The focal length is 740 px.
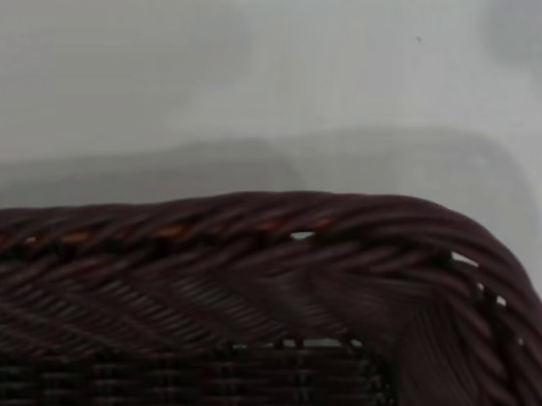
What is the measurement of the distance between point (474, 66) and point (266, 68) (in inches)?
2.87

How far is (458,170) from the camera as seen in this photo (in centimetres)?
24.6

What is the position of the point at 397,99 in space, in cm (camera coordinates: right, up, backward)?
(4.4, 3.6, -25.5)

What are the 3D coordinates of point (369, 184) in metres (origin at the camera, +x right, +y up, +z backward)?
(0.034, 0.006, -0.252)

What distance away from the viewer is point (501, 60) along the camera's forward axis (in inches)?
9.82

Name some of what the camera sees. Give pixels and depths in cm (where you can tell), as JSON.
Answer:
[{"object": "basket", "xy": [266, 254]}, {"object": "table", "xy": [266, 37], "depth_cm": 27.0}]

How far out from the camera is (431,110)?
252mm

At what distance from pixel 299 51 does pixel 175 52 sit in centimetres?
4.6

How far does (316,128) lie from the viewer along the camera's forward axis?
0.260 meters

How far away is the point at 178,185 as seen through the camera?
0.267 meters

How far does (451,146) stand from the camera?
24.8 centimetres

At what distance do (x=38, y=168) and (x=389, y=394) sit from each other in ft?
0.502

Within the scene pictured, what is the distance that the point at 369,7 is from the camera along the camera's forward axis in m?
0.264

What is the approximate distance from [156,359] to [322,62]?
0.386 ft

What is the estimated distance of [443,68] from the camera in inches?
9.97
